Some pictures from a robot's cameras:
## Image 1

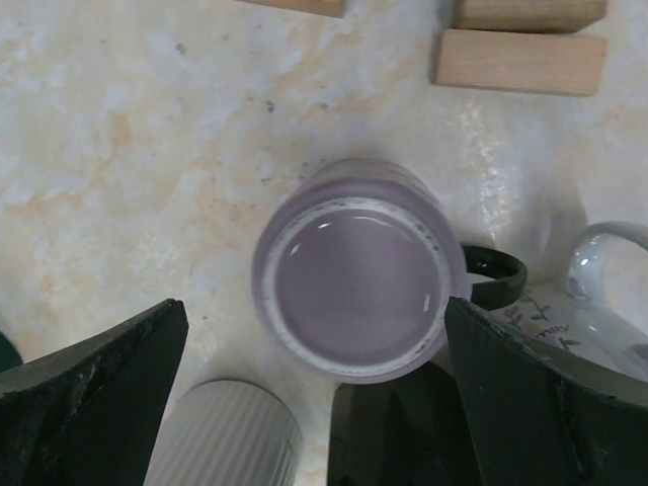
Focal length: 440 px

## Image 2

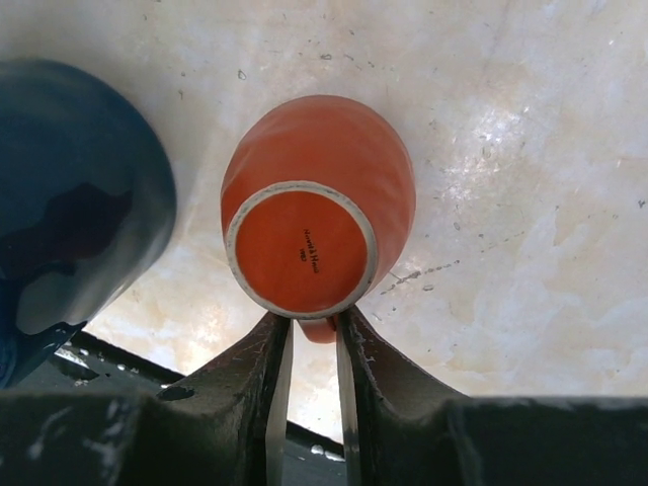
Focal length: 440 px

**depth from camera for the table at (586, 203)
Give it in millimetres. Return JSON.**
{"estimate_mm": 151}

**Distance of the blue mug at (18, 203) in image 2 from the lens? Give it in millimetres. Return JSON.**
{"estimate_mm": 100}

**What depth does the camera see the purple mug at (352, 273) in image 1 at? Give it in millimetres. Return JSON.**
{"estimate_mm": 162}

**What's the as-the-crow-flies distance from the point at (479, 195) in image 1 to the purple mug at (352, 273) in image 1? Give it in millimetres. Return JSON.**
{"estimate_mm": 109}

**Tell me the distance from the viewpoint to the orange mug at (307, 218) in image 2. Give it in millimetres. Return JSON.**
{"estimate_mm": 105}

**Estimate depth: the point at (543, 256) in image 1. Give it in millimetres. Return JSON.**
{"estimate_mm": 237}

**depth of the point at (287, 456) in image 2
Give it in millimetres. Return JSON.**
{"estimate_mm": 214}

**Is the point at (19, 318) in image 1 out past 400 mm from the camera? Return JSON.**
{"estimate": false}

